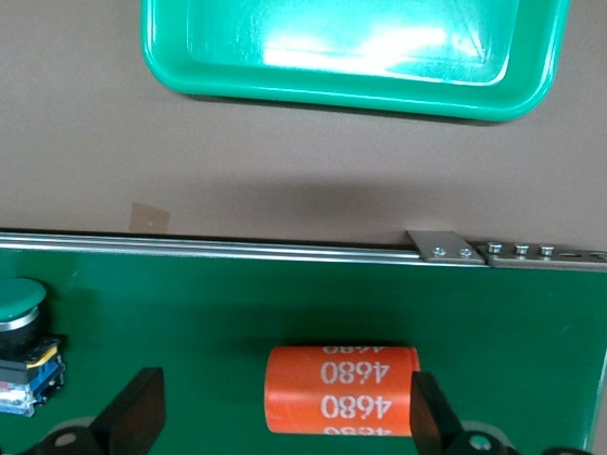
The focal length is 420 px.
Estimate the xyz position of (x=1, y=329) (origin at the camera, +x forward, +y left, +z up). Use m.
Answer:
(0.235, 0.166, -0.056)

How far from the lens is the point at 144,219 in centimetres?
31.7

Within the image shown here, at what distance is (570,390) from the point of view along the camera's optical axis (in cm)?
23.9

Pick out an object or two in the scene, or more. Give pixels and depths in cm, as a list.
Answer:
- orange cylinder (341,390): 21.8 cm

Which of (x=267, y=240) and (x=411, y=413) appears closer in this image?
(x=411, y=413)

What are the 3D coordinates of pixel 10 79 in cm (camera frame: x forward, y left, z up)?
(30.5, 20.9, 10.5)

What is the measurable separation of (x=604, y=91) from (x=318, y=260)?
0.214 m

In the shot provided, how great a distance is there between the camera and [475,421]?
0.808ft

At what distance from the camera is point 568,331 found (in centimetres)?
23.1

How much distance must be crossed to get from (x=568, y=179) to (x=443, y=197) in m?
0.083

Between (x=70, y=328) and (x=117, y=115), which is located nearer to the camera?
(x=70, y=328)

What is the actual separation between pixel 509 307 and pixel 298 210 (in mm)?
151

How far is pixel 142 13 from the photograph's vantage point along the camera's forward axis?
0.259 meters

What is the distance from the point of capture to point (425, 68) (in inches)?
10.60

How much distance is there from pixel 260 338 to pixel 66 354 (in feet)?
0.407

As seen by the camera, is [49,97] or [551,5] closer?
[551,5]

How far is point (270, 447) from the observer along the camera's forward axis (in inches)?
10.41

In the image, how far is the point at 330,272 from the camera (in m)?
0.235
